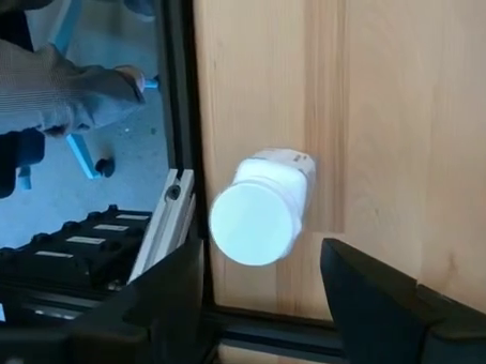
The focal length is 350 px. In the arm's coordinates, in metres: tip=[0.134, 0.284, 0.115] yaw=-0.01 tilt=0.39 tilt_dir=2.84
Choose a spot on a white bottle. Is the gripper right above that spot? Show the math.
White bottle: at (260, 205)
Spot straight below the gripper: (303, 209)
Gap right in the picture ≈ -0.017 m
Gap up in the picture ≈ 0.002 m
Picture right, in the arm's axes = (cos(yaw), sin(yaw)) = (cos(-0.01), sin(-0.01)) = (1.000, -0.010)
Picture up, in the arm's axes = (-sin(yaw), cos(yaw)) = (0.010, 1.000)
Move = gap right · picture right + gap up · picture up = -0.017 · (1.000, -0.010) + 0.002 · (0.010, 1.000) = (-0.017, 0.002) m
New position = tip + move = (0.134, 0.284) + (-0.017, 0.002) = (0.117, 0.286) m
Distance to move = √((-0.017)² + 0.002²) = 0.017 m
Lined up (within 0.02 m)? 0.017 < 0.02, so yes
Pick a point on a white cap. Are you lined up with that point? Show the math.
White cap: at (255, 225)
Spot straight below the gripper: (303, 209)
Gap right in the picture ≈ -0.019 m
Gap up in the picture ≈ -0.007 m
Picture right, in the arm's axes = (cos(yaw), sin(yaw)) = (cos(-0.01), sin(-0.01)) = (1.000, -0.010)
Picture up, in the arm's axes = (-sin(yaw), cos(yaw)) = (0.010, 1.000)
Move = gap right · picture right + gap up · picture up = -0.019 · (1.000, -0.010) + (-0.007) · (0.010, 1.000) = (-0.019, -0.007) m
New position = tip + move = (0.134, 0.284) + (-0.019, -0.007) = (0.115, 0.277) m
Distance to move = √((-0.019)² + (-0.007)²) = 0.02025 m
Lined up (within 0.02 m)? 0.02025 ≥ 0.02, so no
